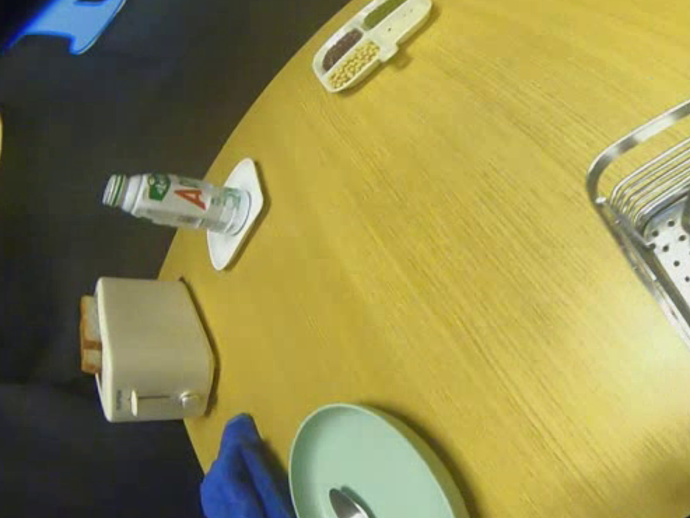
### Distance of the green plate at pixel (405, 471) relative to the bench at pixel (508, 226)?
20.8 cm

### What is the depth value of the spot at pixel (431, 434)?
28.8 cm

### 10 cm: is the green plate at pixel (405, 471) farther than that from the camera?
yes

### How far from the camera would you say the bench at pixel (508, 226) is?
27.6 cm

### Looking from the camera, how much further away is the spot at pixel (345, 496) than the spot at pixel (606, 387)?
13.5 cm

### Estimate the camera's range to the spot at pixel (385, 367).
33.6 cm

